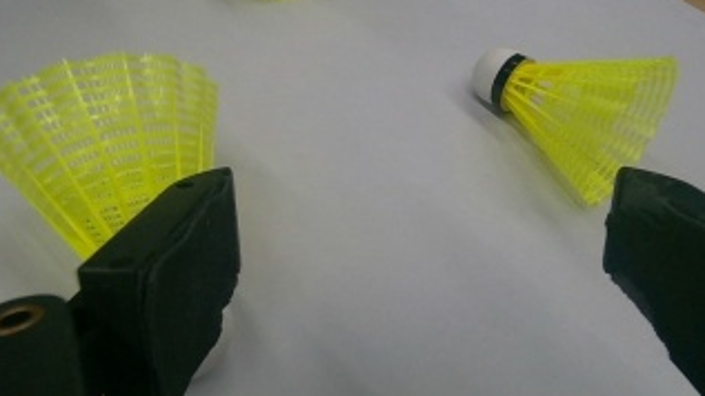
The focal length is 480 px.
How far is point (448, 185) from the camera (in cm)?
19.4
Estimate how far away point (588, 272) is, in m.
0.18
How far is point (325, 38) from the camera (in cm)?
24.0
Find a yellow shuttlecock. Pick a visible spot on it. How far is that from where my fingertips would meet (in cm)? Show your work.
Where the fingertips would meet: at (417, 199), depth ~ 11.2 cm
Yellow shuttlecock: at (588, 105), depth ~ 18.8 cm
Ahead = object depth - fingertip depth = 18.8 - 11.2 = 7.6 cm
Right of the fingertips ~ 7.3 cm
Down from the fingertips ~ -3.1 cm
Straight-line distance = sqrt(ahead**2 + right**2 + down**2) = sqrt(7.6**2 + 7.3**2 + (-3.1)**2) = 11.0 cm
